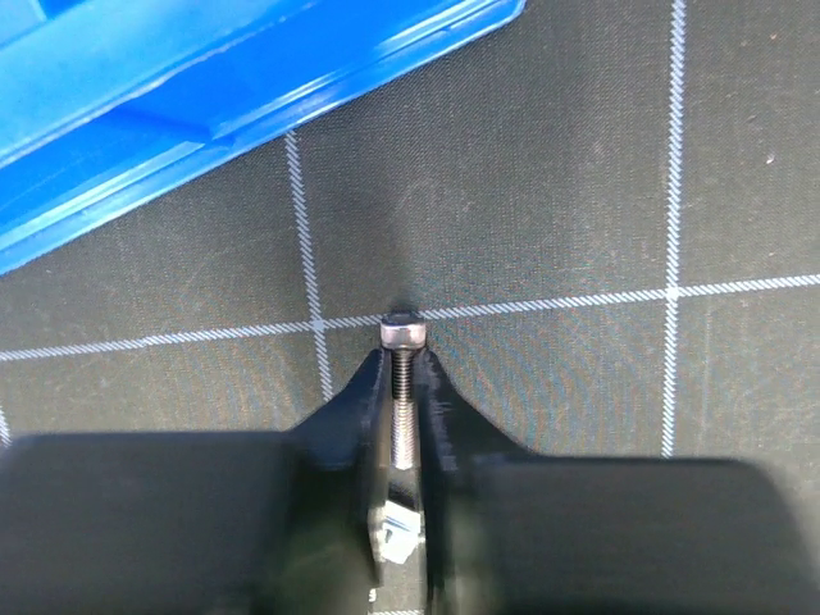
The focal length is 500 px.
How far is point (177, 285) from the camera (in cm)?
14.9
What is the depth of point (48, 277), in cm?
15.0
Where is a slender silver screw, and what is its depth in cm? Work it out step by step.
Pixel: (402, 329)
Opposite edges: (403, 313), (403, 469)
Size in pixels = 469 - 313 = 156 px
Real size: about 4.7 cm
Distance = focal length * real size / size in pixels = 500 * 4.7 / 156 = 15.1 cm
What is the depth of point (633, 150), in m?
0.136
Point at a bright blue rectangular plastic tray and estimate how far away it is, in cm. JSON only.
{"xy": [130, 96], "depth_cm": 5.7}
